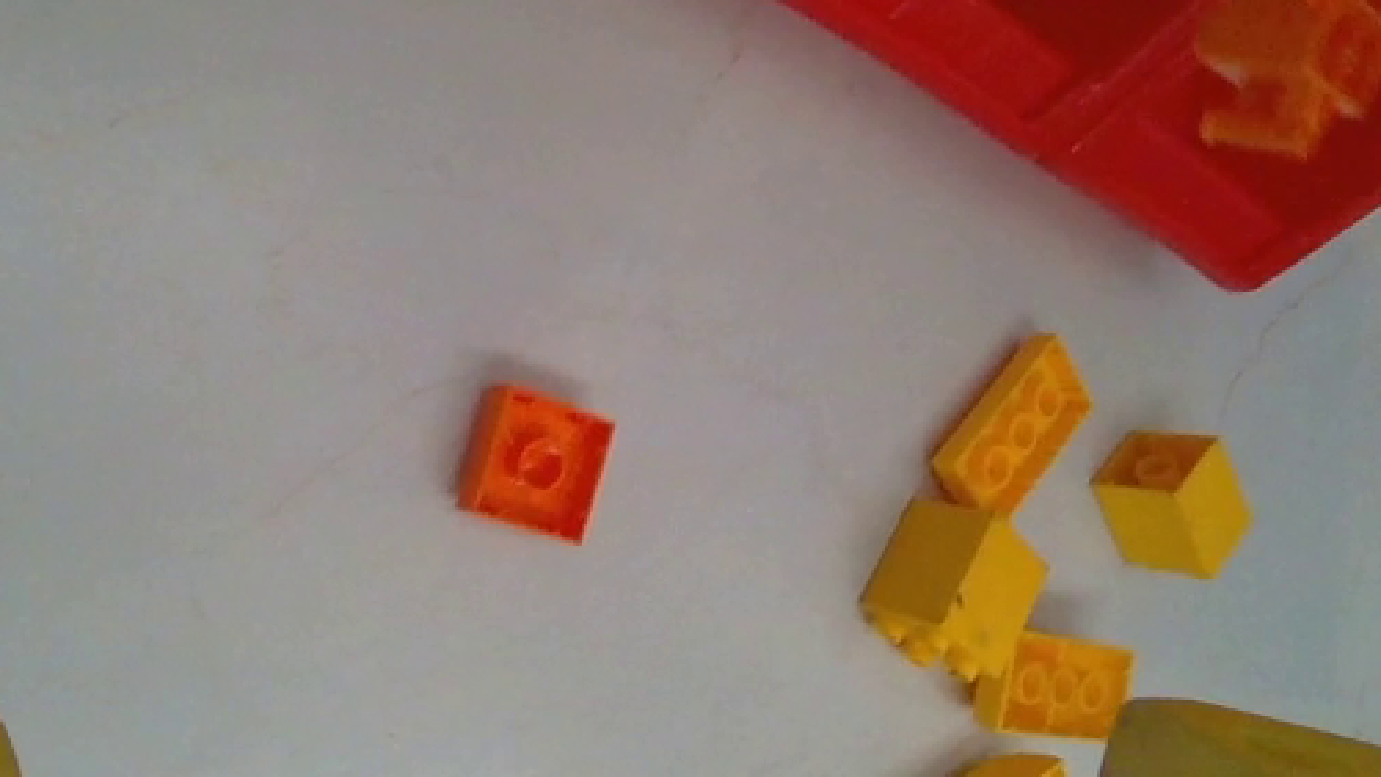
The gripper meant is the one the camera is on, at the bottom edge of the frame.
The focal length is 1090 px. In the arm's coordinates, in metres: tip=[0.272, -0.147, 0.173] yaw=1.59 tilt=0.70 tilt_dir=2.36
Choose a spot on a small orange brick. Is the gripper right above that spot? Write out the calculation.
Small orange brick: at (538, 461)
Spot straight below the gripper: (169, 540)
Gap right in the image: about 0.085 m
Gap up in the image: about 0.012 m
Image right, in the arm's axes = (cos(yaw), sin(yaw)) = (cos(1.59), sin(1.59)) = (-0.019, 1.000)
Image up, in the arm's axes = (-sin(yaw), cos(yaw)) = (-1.000, -0.019)
Move = gap right * image right + gap up * image up = 0.085 * (-0.019, 1.000) + 0.012 * (-1.000, -0.019) = (-0.014, 0.085) m
New position = tip + move = (0.272, -0.147) + (-0.014, 0.085) = (0.258, -0.062) m
Distance to move = sqrt((-0.014)^2 + 0.085^2) = 0.086 m
Lined up (within 0.02 m)? 0.086 >= 0.02, so no
